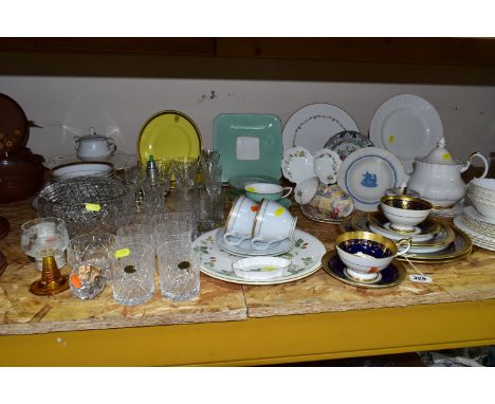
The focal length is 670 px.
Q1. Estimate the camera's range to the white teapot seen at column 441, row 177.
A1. about 1.637 meters

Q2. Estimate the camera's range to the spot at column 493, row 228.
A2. about 1.480 meters

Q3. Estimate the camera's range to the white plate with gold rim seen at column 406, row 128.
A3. about 1.922 meters

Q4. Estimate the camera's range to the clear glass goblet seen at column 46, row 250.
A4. about 1.337 meters

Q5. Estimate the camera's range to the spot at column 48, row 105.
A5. about 1.824 meters

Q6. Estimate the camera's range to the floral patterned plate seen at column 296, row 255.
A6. about 1.421 meters

